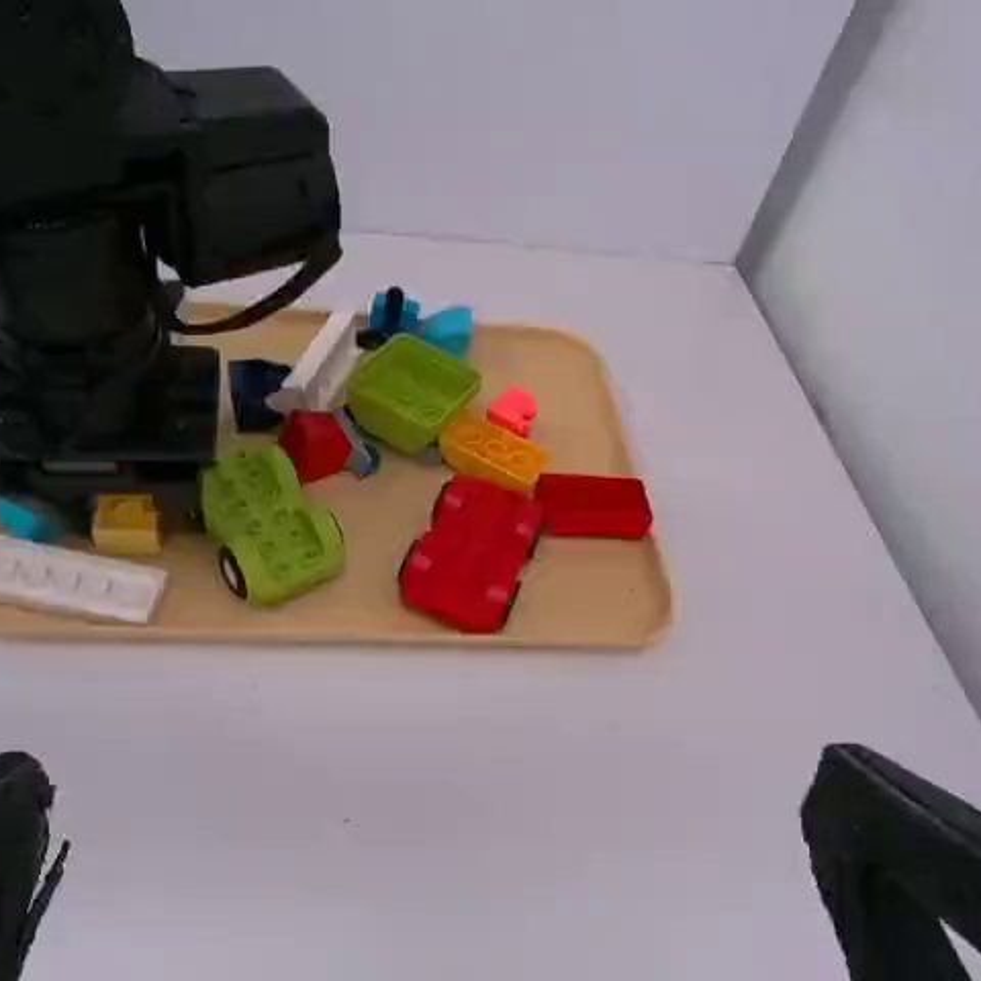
1. Within the frame, could more equal-width items be lined up side by side to the right of the green car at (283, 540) than to its left?
[A] no
[B] yes
B
2. If the green car and the small yellow block at (123, 530) were packed in a box in reverse order from how the photo shows them, which side would the green car be on, right or left?
[A] left
[B] right
A
3. From the camera's view, is it false that the small yellow block at (123, 530) is to the right of the gripper?
[A] no
[B] yes
B
